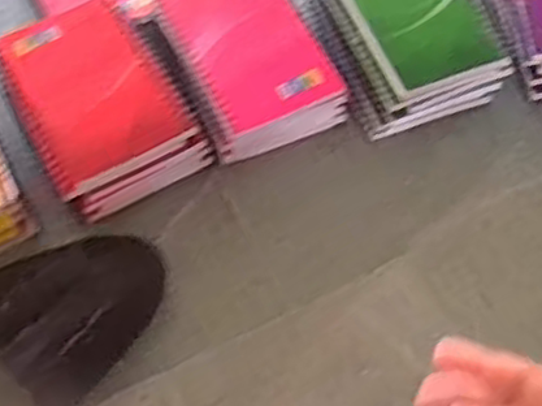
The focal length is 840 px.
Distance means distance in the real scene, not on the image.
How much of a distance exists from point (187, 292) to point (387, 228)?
13.3cm

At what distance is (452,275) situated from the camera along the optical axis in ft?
1.70

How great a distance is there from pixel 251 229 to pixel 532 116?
0.21 meters

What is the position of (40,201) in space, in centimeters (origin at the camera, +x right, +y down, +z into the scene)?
(-14.7, -0.1, 55.6)

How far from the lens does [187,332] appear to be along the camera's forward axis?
0.50 metres

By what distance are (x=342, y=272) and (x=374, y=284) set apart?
2.2 centimetres

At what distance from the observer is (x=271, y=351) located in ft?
1.63

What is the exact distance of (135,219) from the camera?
0.54m

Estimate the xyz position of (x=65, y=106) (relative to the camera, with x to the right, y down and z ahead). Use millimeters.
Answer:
(-130, -61, 551)

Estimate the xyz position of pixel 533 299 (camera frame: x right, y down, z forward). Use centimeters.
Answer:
(16.2, 6.0, 50.5)

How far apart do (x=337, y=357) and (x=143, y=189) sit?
164 mm

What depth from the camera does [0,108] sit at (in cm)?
56.0

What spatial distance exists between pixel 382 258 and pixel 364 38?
0.491 ft

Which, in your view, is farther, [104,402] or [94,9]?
[94,9]

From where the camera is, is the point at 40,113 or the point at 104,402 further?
the point at 40,113

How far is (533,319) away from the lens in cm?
50.1

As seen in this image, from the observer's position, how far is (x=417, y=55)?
1.889 ft

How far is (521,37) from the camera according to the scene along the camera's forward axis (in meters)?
0.58

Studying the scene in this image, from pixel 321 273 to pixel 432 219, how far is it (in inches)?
3.16

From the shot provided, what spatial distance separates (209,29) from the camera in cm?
57.6
